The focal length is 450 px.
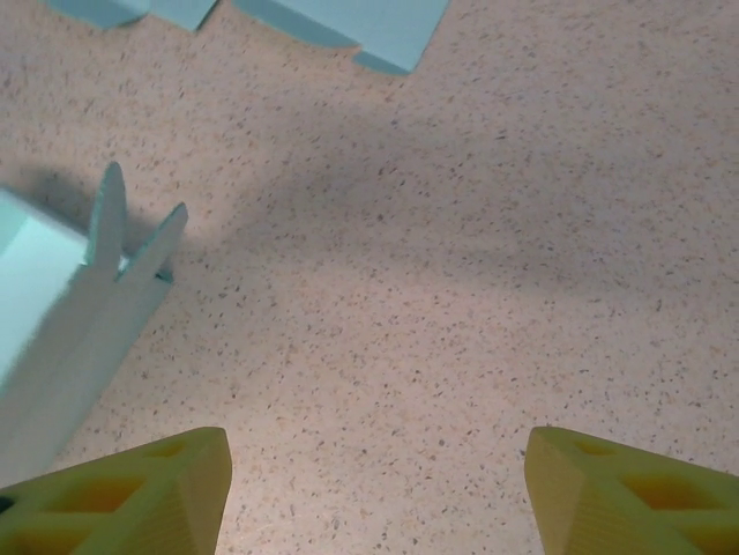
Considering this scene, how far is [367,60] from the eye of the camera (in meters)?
0.31

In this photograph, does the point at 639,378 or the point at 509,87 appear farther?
the point at 509,87

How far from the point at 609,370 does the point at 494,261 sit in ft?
0.33

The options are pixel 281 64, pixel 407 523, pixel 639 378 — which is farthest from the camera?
pixel 281 64

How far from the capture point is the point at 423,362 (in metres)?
0.28

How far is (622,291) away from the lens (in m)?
0.29

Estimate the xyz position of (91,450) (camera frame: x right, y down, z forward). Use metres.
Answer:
(-0.161, 0.097, 0.259)

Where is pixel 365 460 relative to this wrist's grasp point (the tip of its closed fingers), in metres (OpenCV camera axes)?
(-0.005, 0.071, 0.174)

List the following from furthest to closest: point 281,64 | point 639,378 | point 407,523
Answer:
point 281,64
point 639,378
point 407,523

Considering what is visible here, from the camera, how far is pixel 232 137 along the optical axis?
0.30 m

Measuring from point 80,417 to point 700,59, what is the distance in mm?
476

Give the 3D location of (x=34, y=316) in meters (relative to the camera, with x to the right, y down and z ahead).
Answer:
(-0.202, 0.020, 0.268)

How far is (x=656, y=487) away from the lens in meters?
0.07

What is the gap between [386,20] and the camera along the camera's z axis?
0.32 meters

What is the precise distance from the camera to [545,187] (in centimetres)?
30.3

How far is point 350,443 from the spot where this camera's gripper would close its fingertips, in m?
0.19

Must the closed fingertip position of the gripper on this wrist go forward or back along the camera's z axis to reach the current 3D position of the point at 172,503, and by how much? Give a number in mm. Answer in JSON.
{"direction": "back", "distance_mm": 24}

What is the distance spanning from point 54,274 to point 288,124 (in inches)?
6.80

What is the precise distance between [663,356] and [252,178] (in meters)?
0.29

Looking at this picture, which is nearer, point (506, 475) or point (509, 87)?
point (506, 475)

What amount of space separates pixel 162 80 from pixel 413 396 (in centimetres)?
26.4

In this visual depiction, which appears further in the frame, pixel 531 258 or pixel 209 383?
pixel 531 258

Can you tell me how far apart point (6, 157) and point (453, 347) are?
308mm

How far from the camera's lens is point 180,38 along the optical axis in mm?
306

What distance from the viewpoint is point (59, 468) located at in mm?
255

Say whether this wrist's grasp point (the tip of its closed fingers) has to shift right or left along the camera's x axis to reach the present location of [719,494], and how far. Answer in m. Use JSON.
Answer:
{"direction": "right", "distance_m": 0.048}

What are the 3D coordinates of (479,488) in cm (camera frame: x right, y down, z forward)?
(6.5, 12.3, 26.8)
